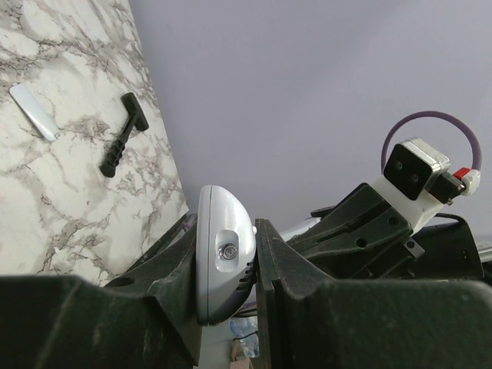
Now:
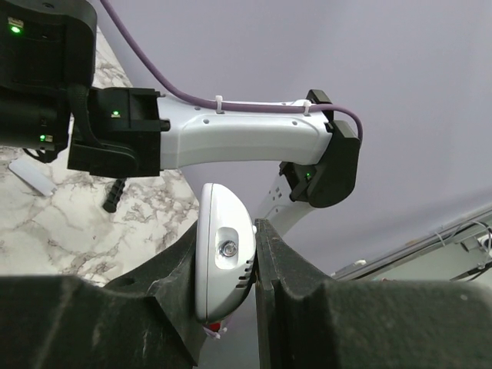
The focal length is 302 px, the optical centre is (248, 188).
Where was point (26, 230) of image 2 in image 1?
[19, 177]
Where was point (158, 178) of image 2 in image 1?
[151, 149]
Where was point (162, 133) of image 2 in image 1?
moved
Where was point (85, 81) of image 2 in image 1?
moved
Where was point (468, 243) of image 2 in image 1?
hidden
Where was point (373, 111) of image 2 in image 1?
[377, 139]
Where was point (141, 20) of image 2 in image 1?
out of view
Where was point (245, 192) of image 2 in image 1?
[231, 185]
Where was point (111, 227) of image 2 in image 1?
[104, 194]
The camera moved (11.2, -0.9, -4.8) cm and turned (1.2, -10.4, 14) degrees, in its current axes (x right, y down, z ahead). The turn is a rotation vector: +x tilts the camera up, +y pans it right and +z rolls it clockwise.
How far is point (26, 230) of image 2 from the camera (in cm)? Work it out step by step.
Match in image 1: (19, 177)
Lens distortion: small
With the camera's turn undone = (19, 177) rotated by (-1.2, 10.4, -14) degrees = (99, 228)
Parallax in x = 99 - 26 = 73 px
Pixels from centre = 99 - 248 = -149 px
Depth = (focal length * move right - pixels from centre * move ahead) / parallax = (302 * 11.2 - (-149) * (-4.8)) / 73 = (3382.4 - 715.2) / 73 = 2667.2 / 73 = 36.5 cm
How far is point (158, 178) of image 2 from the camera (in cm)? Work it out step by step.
Match in image 1: (151, 149)
Lens distortion: small
With the camera's turn undone = (151, 149) rotated by (-1.2, 10.4, -14) degrees = (203, 174)
Parallax in x = 203 - 158 = 45 px
Pixels from centre = 203 - 248 = -45 px
Depth = (focal length * move right - pixels from centre * move ahead) / parallax = (302 * 11.2 - (-45) * (-4.8)) / 45 = (3382.4 - 216) / 45 = 3166.4 / 45 = 70.4 cm
